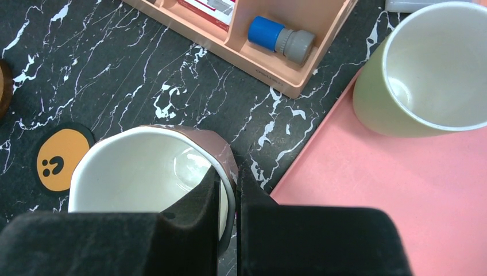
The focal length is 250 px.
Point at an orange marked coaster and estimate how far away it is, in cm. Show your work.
Pixel: (63, 146)
Endpoints: (42, 187), (76, 123)
Size in the image = sqrt((76 - 42)^2 + (187 - 123)^2) = 72 px
Actual size ≈ 8.7 cm
Distance from the camera = focal length * actual size / size in the image = 250 * 8.7 / 72 = 30.2 cm
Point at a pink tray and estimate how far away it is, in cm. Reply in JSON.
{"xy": [416, 177], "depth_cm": 24.0}
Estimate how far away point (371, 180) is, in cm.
24.5
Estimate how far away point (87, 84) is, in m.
0.30
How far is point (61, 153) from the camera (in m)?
0.29
